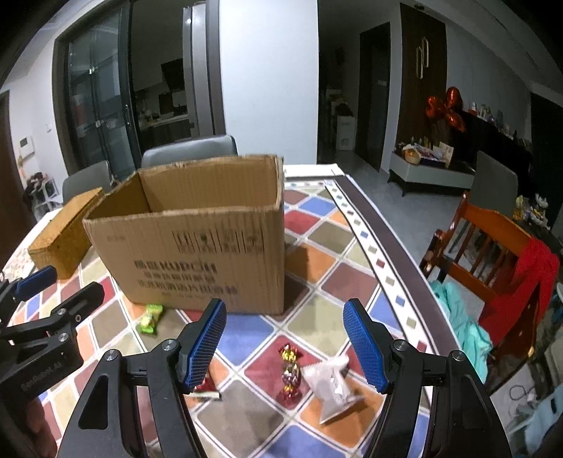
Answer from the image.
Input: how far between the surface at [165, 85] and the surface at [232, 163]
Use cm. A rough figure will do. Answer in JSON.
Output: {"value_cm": 381}
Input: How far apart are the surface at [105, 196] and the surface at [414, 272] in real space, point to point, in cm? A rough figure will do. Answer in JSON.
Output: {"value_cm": 46}
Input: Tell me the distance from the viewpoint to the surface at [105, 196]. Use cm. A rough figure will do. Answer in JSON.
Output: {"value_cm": 21}
